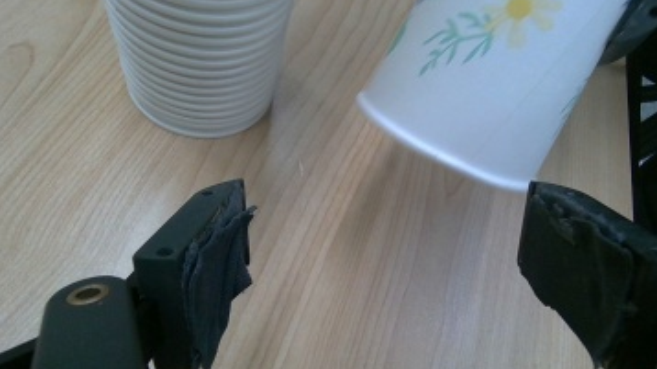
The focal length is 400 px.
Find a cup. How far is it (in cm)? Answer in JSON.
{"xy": [472, 90], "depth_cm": 11.1}
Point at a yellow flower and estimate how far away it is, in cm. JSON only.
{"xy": [527, 2], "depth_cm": 10.6}
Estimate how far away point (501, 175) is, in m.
0.11
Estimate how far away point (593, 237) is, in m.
0.08
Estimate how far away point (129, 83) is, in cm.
18.0
